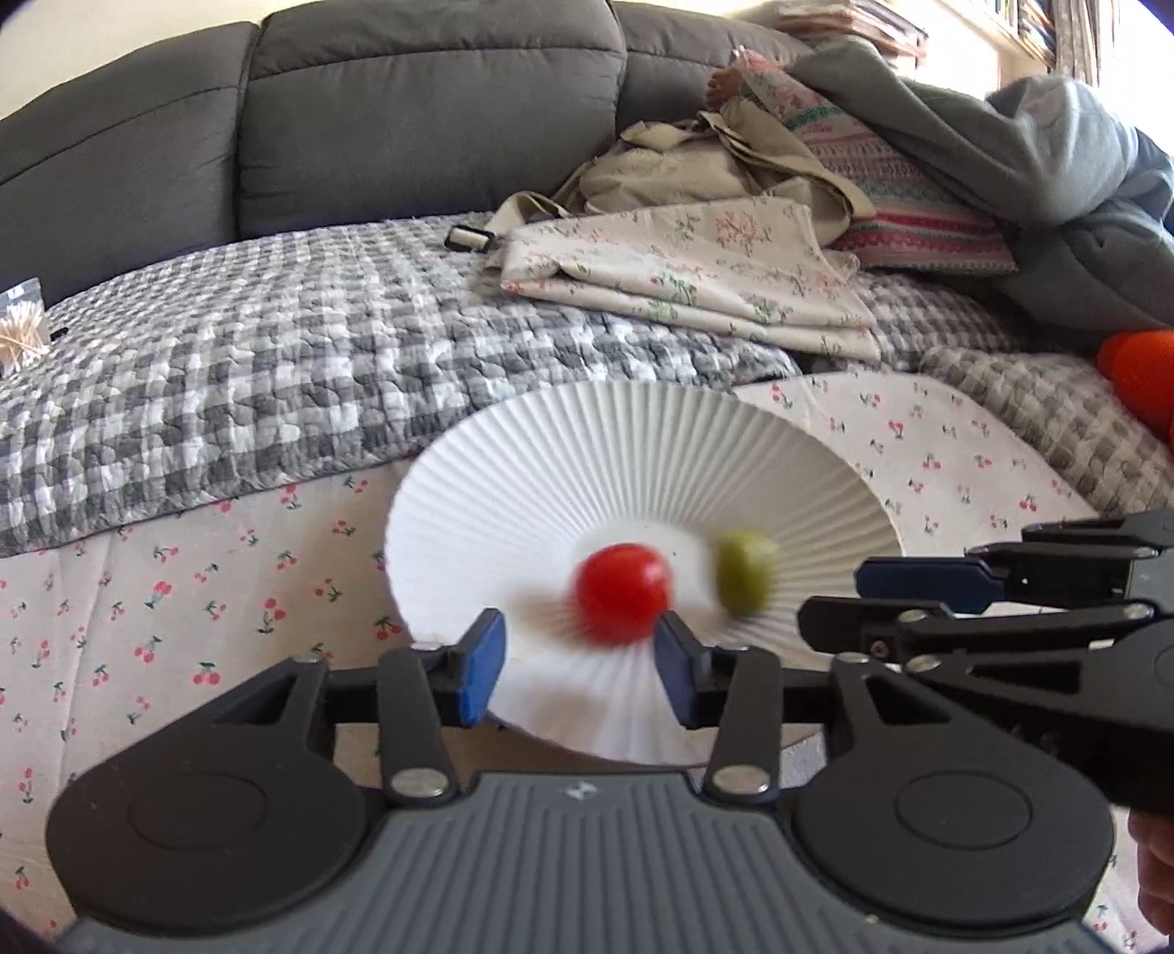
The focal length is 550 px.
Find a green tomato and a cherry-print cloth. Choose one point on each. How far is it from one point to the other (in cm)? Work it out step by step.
Green tomato: pixel (743, 555), depth ≈ 21.1 cm
Cherry-print cloth: pixel (124, 627), depth ≈ 19.7 cm
Difference in the image plane ≈ 29.7 cm
Depth difference = 21.1 - 19.7 = 1.4 cm
Distance = √(difference in the image plane² + depth difference²) = √(29.7² + 1.4²) = 29.7 cm
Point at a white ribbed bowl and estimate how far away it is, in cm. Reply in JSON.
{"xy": [552, 475], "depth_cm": 26.8}
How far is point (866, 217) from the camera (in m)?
0.492
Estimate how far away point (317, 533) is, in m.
0.254
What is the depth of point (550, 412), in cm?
28.5
